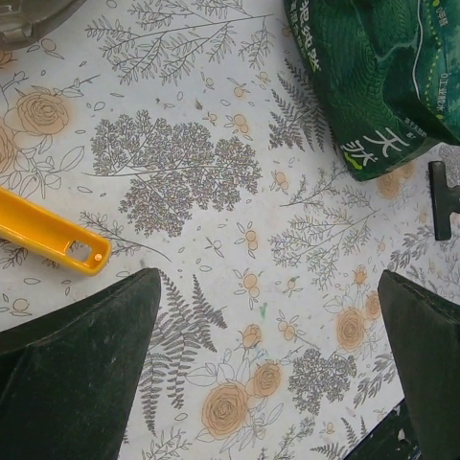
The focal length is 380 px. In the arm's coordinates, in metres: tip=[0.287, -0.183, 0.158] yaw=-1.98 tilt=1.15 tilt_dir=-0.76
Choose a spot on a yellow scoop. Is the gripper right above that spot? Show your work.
Yellow scoop: pixel (3, 213)
Going straight down, the gripper lands at: (148, 283)
Offset right in the picture ≈ -0.086 m
Offset up in the picture ≈ 0.036 m
Picture right, in the arm's axes = (cos(yaw), sin(yaw)) = (cos(-1.98), sin(-1.98)) = (-0.398, -0.917)
Picture up, in the arm's axes = (-sin(yaw), cos(yaw)) = (0.917, -0.398)
Move = offset right × picture right + offset up × picture up = -0.086 × (-0.398, -0.917) + 0.036 × (0.917, -0.398) = (0.067, 0.065) m
Goal = tip + move = (0.287, -0.183) + (0.067, 0.065) = (0.354, -0.118) m
Distance to move = √(0.067² + 0.065²) = 0.093 m
Lined up (within 0.02 m)? 0.093 ≥ 0.02, so no
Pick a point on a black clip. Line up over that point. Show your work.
Black clip: pixel (448, 200)
Going straight down, the gripper lands at: (148, 283)
Offset right in the picture ≈ 0.368 m
Offset up in the picture ≈ 0.108 m
Picture right, in the arm's axes = (cos(yaw), sin(yaw)) = (cos(-1.98), sin(-1.98)) = (-0.398, -0.917)
Picture up, in the arm's axes = (-sin(yaw), cos(yaw)) = (0.917, -0.398)
Move = offset right × picture right + offset up × picture up = 0.368 × (-0.398, -0.917) + 0.108 × (0.917, -0.398) = (-0.047, -0.380) m
Goal = tip + move = (0.287, -0.183) + (-0.047, -0.380) = (0.240, -0.563) m
Distance to move = √((-0.047)² + (-0.380)²) = 0.383 m
Lined up before moving (within 0.02 m)? 0.383 ≥ 0.02, so no
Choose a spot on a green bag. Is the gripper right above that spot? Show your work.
Green bag: pixel (411, 76)
Going straight down, the gripper lands at: (148, 283)
Offset right in the picture ≈ 0.144 m
Offset up in the picture ≈ 0.151 m
Picture right, in the arm's axes = (cos(yaw), sin(yaw)) = (cos(-1.98), sin(-1.98)) = (-0.398, -0.917)
Picture up, in the arm's axes = (-sin(yaw), cos(yaw)) = (0.917, -0.398)
Move = offset right × picture right + offset up × picture up = 0.144 × (-0.398, -0.917) + 0.151 × (0.917, -0.398) = (0.081, -0.192) m
Goal = tip + move = (0.287, -0.183) + (0.081, -0.192) = (0.368, -0.375) m
Distance to move = √(0.081² + (-0.192)²) = 0.208 m
Lined up (within 0.02 m)? 0.208 ≥ 0.02, so no
